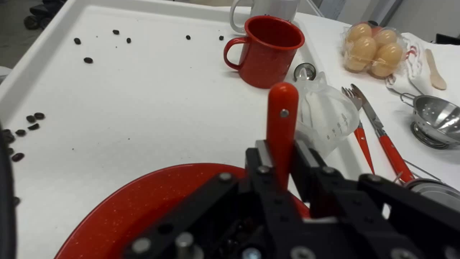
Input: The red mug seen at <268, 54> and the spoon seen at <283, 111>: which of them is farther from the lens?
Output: the red mug
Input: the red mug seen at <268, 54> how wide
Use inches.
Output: approx. 3.2 inches
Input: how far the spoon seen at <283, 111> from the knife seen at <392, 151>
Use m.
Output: approx. 0.292 meters
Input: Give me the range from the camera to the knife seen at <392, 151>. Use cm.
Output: approx. 36.5 centimeters
